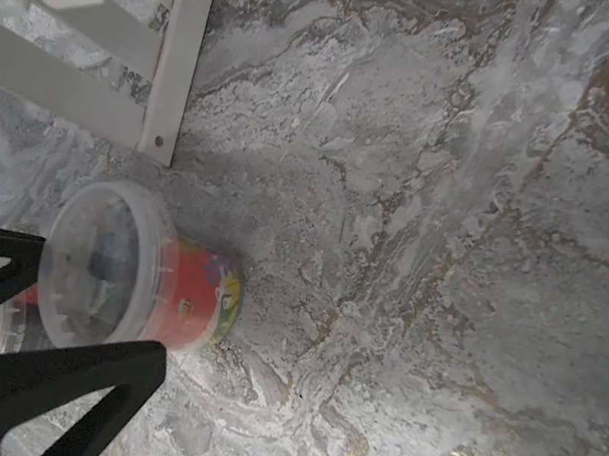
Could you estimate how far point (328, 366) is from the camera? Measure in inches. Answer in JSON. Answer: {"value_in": 8.1}
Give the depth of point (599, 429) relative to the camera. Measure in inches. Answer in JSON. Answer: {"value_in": 6.1}
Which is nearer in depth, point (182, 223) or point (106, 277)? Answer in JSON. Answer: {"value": "point (106, 277)"}
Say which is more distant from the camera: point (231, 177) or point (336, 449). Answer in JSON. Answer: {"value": "point (231, 177)"}
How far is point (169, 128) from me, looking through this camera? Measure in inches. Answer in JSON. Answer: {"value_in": 10.8}
